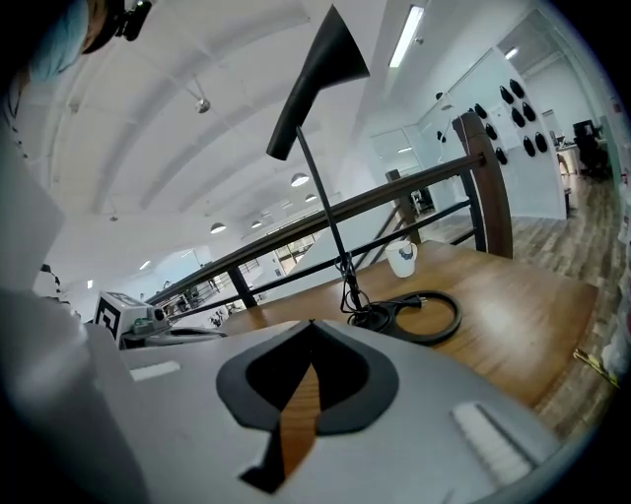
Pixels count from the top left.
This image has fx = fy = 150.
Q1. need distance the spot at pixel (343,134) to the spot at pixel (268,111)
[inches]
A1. Around 65 in

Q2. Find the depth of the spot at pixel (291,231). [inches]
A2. Around 26 in

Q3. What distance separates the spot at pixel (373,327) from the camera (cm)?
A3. Around 26 cm

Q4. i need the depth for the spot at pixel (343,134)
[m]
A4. Around 2.45 m

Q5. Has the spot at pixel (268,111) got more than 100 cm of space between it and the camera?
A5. Yep

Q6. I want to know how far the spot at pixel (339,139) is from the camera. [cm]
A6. Around 278 cm

